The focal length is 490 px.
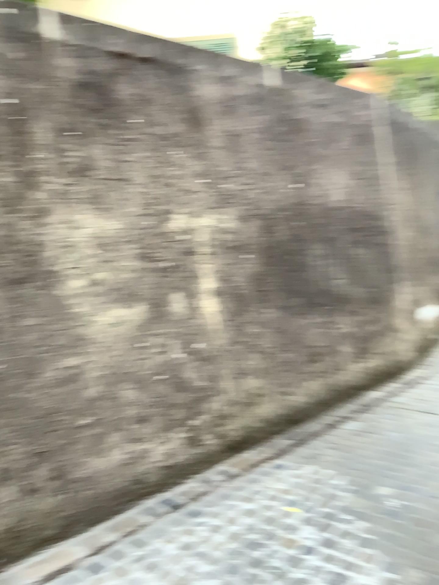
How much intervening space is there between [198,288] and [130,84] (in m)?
1.24

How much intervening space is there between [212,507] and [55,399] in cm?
101

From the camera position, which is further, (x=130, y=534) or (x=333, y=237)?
(x=333, y=237)

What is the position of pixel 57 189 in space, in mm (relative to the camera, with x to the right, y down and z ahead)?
(-801, -497, 2410)

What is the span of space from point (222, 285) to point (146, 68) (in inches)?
54.4

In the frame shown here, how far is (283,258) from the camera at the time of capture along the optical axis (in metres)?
3.73

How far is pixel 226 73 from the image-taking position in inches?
130

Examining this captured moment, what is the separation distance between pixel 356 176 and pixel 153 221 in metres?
2.53

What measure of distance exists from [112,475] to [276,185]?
2334 millimetres

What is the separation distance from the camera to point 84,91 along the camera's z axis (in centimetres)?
254

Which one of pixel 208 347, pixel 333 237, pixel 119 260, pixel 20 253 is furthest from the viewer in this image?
pixel 333 237

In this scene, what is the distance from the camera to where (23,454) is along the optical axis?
221 cm

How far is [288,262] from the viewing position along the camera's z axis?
3.77 meters

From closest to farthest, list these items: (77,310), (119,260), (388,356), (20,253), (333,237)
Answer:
1. (20,253)
2. (77,310)
3. (119,260)
4. (333,237)
5. (388,356)

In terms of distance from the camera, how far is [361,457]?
3.13 metres

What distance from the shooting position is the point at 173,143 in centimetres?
299

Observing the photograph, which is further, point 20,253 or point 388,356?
point 388,356

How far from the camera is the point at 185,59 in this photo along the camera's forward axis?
305 centimetres

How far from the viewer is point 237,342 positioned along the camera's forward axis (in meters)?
3.30

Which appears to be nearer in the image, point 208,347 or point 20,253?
point 20,253

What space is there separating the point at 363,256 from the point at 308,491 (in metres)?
2.56

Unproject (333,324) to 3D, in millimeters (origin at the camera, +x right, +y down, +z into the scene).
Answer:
(969, 288, 4195)

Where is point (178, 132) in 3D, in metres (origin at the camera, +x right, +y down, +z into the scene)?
(-0.26, -0.97, 3.02)
